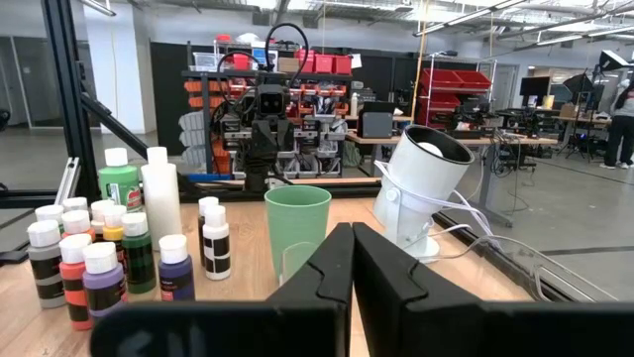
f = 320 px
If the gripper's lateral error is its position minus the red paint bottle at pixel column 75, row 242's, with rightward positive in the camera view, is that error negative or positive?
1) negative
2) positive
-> 2) positive
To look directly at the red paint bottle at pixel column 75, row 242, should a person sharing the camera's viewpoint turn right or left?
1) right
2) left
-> 2) left
